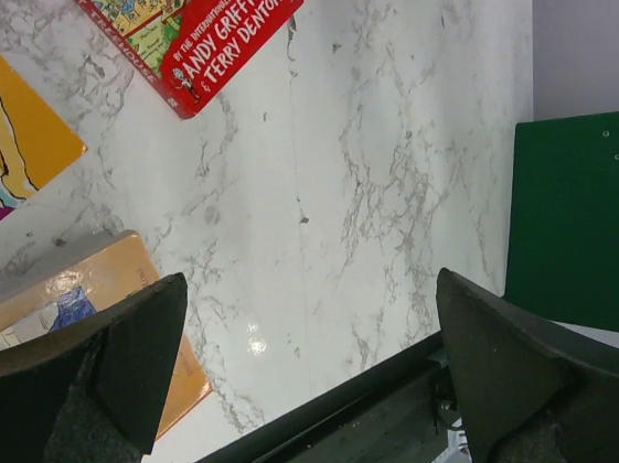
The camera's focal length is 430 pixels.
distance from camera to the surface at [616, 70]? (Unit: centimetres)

~65 cm

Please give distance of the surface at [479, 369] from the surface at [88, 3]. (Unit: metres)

~0.25 m

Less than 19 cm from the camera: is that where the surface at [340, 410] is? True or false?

false

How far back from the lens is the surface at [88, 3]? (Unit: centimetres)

~23 cm

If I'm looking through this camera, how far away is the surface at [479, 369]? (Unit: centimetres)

~11 cm

